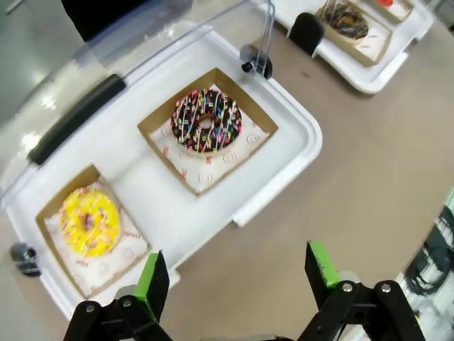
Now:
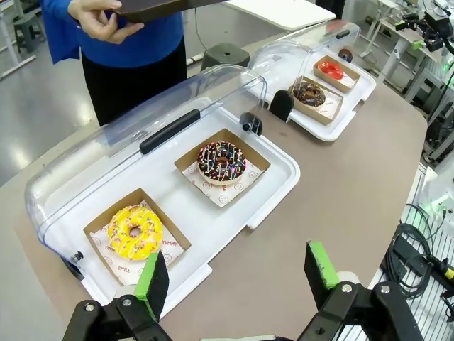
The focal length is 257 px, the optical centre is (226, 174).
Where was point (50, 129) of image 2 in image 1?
[55, 54]
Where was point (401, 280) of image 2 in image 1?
[419, 275]
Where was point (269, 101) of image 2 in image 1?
[288, 26]
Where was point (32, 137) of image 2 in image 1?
[37, 65]
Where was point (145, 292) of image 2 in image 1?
on the gripper
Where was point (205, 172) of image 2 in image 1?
[179, 141]
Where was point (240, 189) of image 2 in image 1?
[231, 162]
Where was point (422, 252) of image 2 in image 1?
[450, 242]
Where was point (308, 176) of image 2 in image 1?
[333, 143]
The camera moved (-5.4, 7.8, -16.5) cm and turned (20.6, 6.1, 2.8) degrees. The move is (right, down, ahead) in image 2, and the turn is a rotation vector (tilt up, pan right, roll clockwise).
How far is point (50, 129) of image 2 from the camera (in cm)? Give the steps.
Match in image 1: (55, 54)
Lens distortion: too large to triangulate
Depth by eye ≈ 161.6 cm
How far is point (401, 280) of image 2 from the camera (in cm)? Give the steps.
Match in image 1: (419, 275)
Lens distortion: too large to triangulate
Depth by eye ≈ 55.1 cm
